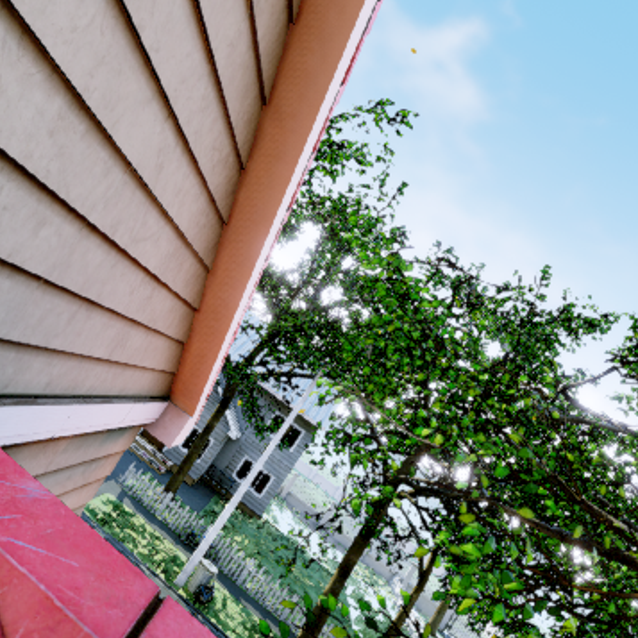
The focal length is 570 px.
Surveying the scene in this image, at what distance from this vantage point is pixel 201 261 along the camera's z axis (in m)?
3.40

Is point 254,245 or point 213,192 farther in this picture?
point 254,245

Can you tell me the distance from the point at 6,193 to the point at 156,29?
2.14 feet

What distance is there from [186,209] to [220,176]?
274 mm

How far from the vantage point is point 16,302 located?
181 cm

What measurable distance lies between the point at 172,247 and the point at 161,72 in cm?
119

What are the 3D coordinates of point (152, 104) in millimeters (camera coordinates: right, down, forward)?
(-570, -731, 1815)

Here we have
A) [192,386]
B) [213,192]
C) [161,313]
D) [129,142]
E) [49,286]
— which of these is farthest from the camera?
[192,386]

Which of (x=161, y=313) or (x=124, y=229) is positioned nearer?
(x=124, y=229)

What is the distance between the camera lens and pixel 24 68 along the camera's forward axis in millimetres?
1210

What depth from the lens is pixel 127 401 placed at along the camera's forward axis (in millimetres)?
3670

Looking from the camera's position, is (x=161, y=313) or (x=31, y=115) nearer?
(x=31, y=115)

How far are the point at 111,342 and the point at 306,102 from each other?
1537mm

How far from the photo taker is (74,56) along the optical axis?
4.34 ft

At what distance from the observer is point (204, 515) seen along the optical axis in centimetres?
2632

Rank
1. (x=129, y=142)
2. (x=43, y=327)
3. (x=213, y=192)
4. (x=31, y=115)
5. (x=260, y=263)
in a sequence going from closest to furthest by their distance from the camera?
(x=31, y=115) → (x=129, y=142) → (x=43, y=327) → (x=213, y=192) → (x=260, y=263)

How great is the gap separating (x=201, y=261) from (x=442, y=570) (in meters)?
73.0

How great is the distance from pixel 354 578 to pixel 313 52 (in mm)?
38576

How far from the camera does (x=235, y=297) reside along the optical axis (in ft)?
12.2

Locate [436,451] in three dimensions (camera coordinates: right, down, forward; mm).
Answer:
(1116, 1283, 6158)

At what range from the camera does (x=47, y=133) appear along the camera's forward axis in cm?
142

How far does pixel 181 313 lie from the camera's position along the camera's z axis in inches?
145

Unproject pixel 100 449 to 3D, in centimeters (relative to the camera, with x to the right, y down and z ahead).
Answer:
(-156, 90, 396)
